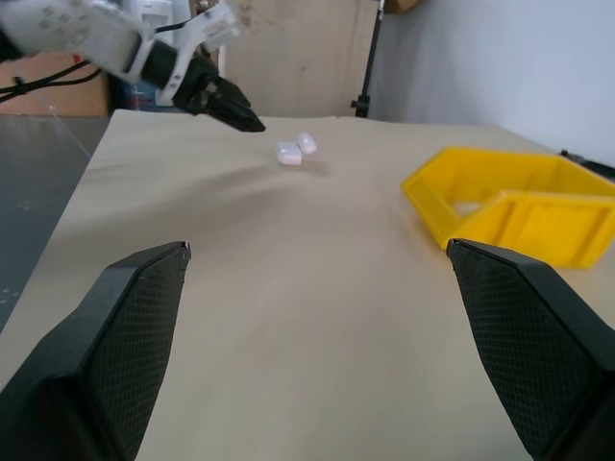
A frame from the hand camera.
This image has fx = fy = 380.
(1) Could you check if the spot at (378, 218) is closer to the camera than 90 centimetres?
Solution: Yes
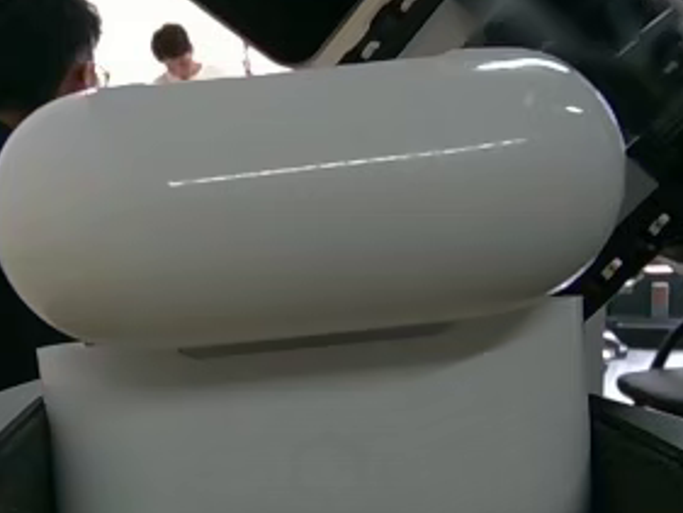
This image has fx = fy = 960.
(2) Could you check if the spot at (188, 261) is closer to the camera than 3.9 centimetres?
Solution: No
